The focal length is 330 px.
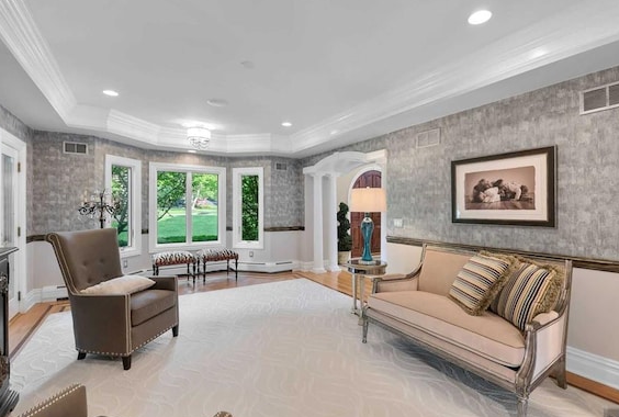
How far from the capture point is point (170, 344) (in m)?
3.37

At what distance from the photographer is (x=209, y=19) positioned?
2.45 metres

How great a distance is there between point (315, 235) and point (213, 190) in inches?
93.9

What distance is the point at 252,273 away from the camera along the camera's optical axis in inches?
268

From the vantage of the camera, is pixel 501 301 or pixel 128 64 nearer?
pixel 501 301

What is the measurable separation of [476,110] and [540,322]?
2303 millimetres

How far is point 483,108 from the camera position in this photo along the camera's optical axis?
134 inches

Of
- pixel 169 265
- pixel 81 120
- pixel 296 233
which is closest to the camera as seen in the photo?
pixel 81 120

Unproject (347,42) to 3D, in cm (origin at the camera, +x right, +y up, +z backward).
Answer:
(33, 141, -276)

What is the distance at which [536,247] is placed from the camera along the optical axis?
117 inches

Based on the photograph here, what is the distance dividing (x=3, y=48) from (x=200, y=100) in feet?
6.83

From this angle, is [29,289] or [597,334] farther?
[29,289]

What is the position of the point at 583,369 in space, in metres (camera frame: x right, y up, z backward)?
(2.24, -1.31, -2.62)

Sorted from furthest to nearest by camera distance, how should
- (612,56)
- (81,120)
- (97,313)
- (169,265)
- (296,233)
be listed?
(296,233) > (169,265) > (81,120) > (97,313) > (612,56)

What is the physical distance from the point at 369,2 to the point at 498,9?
36.4 inches

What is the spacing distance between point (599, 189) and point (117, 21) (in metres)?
3.96

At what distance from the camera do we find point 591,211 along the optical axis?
8.51 ft

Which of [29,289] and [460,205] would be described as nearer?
[460,205]

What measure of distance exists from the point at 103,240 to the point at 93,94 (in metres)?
1.94

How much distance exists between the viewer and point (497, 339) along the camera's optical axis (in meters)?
2.14

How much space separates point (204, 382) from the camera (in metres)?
2.64

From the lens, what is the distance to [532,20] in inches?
93.5

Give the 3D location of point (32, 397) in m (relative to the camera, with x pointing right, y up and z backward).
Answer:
(-2.00, -1.37, -2.49)
